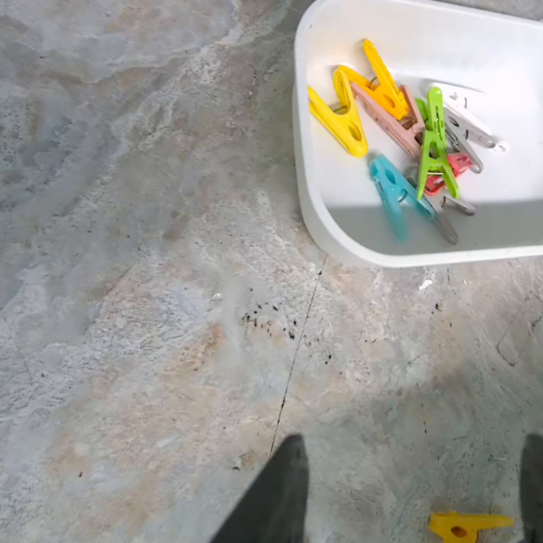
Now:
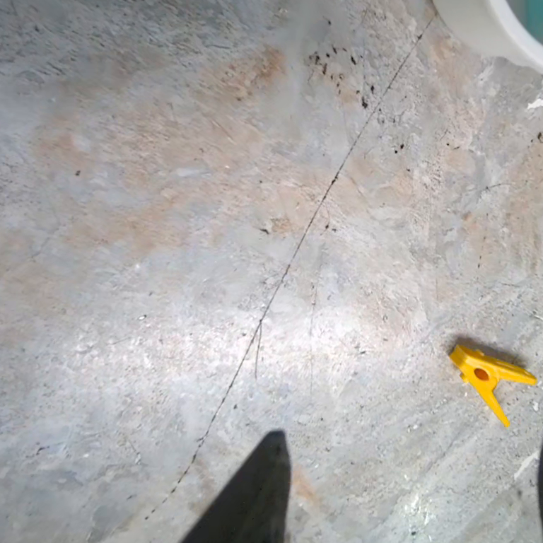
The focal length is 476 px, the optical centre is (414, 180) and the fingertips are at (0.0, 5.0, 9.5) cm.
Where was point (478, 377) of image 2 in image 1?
[457, 535]
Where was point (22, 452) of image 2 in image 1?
out of view
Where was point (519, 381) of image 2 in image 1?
[497, 525]
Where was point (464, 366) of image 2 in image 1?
[441, 530]
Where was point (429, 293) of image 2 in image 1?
[390, 472]
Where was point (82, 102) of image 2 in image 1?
[79, 416]
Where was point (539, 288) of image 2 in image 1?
[487, 431]
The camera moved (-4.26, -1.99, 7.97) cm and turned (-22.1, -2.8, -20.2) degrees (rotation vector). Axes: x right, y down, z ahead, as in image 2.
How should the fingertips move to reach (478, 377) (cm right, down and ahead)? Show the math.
Same point in image 1: (457, 535)
Lens distortion: small, but non-square pixels can throw off triangulation
Depth by eye ≈ 25.2 cm
Right of the camera ≈ 3.4 cm
Down from the camera ≈ 9.8 cm
Offset = (right, down, depth) - fingertips = (3.4, 9.8, 25.2) - (0.0, 5.0, 9.5) = (3.4, 4.8, 15.7) cm
Between the fingers? no
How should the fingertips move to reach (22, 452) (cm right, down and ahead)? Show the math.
Same point in image 1: out of view, so can't triangulate
Depth by eye ≈ 18.0 cm
Right of the camera ≈ -14.9 cm
Down from the camera ≈ 9.6 cm
Offset = (right, down, depth) - fingertips = (-14.9, 9.6, 18.0) - (0.0, 5.0, 9.5) = (-14.9, 4.6, 8.5) cm
Between the fingers? no
